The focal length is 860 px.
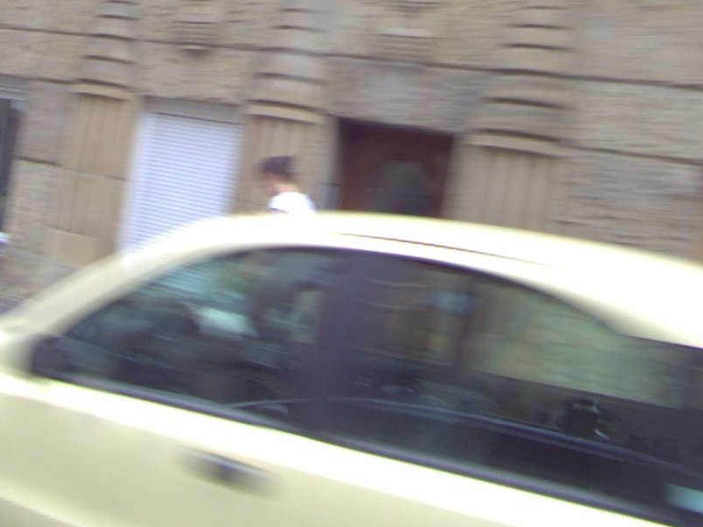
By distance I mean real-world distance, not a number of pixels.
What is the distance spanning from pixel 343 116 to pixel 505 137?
1334mm

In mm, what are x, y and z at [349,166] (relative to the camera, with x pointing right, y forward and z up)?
(-30, 7214, 784)

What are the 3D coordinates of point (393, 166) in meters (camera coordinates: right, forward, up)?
(0.33, 7.23, 0.78)

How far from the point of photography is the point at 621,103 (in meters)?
6.05

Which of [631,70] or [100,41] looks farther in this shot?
[100,41]

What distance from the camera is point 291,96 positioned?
22.2 feet

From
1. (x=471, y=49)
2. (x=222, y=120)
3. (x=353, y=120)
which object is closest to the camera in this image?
(x=471, y=49)

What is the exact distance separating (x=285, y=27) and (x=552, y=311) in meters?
5.28

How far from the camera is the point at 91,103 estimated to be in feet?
24.7

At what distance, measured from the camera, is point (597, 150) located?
6.12 metres

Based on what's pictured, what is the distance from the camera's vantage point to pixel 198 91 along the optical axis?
23.9ft

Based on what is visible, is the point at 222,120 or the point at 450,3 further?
the point at 222,120

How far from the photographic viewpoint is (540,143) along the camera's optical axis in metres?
6.04

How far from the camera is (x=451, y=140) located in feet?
22.6

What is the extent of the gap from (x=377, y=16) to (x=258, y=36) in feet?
3.49

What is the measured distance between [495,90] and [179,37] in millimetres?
2847

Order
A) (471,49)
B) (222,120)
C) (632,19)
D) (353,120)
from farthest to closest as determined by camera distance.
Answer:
(222,120) → (353,120) → (471,49) → (632,19)

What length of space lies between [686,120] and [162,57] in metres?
4.24

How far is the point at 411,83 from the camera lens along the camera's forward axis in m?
6.60

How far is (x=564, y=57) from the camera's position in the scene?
20.1ft

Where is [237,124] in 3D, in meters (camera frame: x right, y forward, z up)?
(-0.99, 7.34, 1.16)

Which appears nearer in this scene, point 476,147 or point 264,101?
point 476,147

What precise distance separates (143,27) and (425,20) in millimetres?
2678
